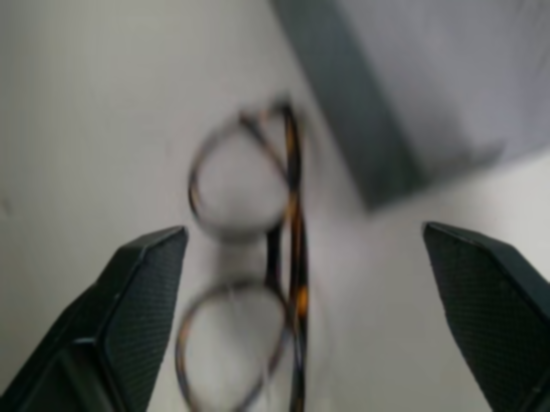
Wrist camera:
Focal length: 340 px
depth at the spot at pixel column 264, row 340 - 13 cm
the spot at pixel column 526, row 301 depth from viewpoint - 6 cm
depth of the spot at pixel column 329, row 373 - 13 cm
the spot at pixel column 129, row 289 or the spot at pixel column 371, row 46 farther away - the spot at pixel column 371, row 46
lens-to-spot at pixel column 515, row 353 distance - 6 cm
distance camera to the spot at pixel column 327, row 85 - 16 cm
